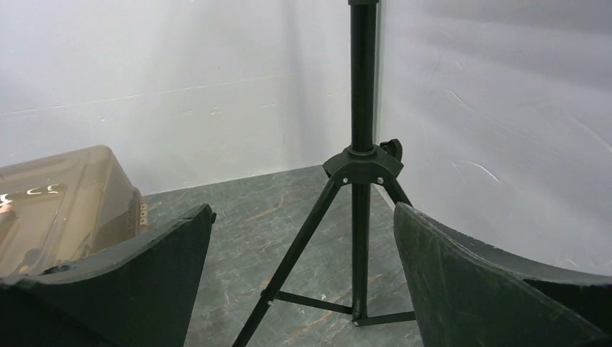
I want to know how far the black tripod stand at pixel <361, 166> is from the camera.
10.6 inches

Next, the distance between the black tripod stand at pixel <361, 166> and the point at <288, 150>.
20.0 inches

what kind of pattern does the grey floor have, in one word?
marbled

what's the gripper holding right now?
nothing, it's empty

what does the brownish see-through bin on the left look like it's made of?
translucent plastic

